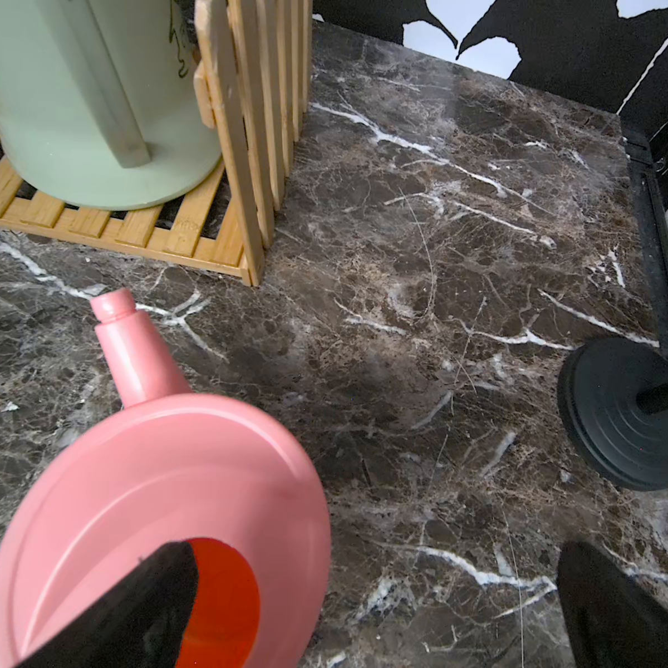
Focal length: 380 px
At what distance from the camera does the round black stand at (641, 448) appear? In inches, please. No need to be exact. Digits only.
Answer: 11
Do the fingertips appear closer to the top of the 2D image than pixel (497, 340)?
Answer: no
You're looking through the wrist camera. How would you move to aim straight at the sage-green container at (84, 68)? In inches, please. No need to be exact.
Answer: 6 left, 5 up
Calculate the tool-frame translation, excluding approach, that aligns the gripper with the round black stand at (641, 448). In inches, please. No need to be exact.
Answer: 8 right, 4 down
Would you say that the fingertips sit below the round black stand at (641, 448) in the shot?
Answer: yes
